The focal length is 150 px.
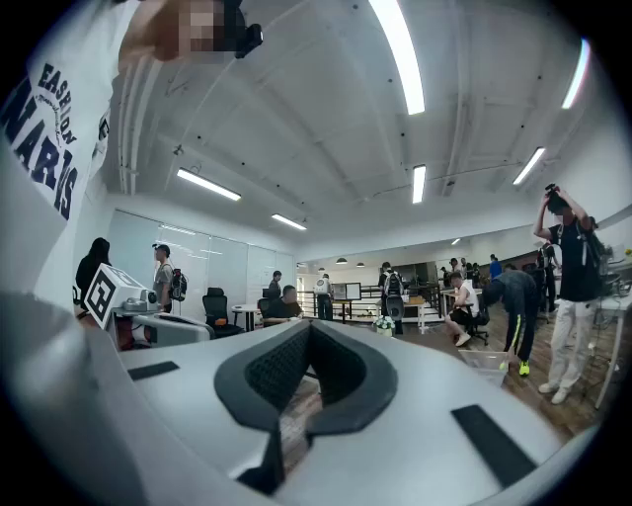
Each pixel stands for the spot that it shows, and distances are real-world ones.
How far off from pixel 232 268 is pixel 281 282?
1860 mm

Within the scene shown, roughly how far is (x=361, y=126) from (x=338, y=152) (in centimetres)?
74.7

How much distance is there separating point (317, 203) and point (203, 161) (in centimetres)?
324.1

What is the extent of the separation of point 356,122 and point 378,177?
1.60 meters

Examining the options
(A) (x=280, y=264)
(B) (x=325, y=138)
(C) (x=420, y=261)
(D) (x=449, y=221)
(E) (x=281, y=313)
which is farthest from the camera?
(C) (x=420, y=261)

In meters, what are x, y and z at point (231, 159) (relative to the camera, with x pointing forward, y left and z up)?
(2.706, 1.770, 1.942)

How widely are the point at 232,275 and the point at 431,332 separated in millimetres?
4878

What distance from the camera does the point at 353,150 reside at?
2.66 meters

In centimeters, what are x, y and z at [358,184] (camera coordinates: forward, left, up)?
(365.4, -119.8, 171.3)

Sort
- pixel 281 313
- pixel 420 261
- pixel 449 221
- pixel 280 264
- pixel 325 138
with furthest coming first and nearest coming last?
pixel 420 261 > pixel 280 264 > pixel 449 221 > pixel 325 138 > pixel 281 313

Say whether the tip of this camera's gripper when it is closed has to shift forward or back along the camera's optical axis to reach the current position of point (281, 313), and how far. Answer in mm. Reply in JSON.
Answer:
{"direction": "forward", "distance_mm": 1900}

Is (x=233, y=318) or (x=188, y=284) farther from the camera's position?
(x=233, y=318)

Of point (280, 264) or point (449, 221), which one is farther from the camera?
point (280, 264)

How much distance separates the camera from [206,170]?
2701 mm

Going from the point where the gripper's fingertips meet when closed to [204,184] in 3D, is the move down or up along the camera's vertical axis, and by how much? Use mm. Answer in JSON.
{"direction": "up", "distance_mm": 1130}

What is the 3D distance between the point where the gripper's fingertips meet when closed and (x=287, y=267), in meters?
5.42

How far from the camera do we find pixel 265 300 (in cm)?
225.2

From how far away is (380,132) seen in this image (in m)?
2.15

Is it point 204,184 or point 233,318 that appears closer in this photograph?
point 204,184

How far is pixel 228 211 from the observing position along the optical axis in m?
3.72

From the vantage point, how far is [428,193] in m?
3.43

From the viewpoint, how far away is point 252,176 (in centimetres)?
316.7

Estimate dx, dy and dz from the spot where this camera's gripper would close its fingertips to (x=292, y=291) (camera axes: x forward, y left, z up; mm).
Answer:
(2095, 306, -580)

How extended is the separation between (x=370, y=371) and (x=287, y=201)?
14.452ft

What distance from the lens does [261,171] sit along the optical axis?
10.343 feet

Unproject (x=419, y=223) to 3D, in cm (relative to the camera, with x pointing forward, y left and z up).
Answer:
(368.4, -299.9, 72.3)

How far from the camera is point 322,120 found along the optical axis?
205.5 cm
